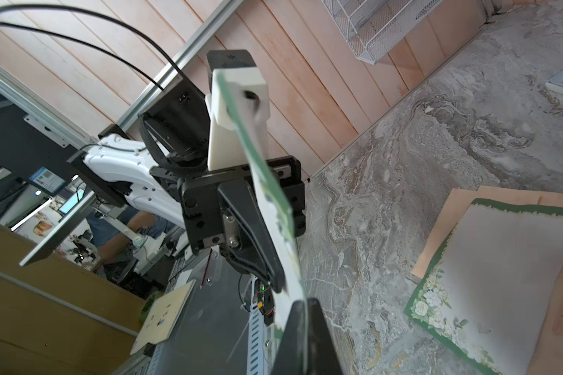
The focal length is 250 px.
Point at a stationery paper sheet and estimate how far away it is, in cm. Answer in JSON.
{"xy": [480, 298], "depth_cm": 26.7}
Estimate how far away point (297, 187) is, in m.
0.183
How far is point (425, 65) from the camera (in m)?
0.696
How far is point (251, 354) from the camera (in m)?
0.453
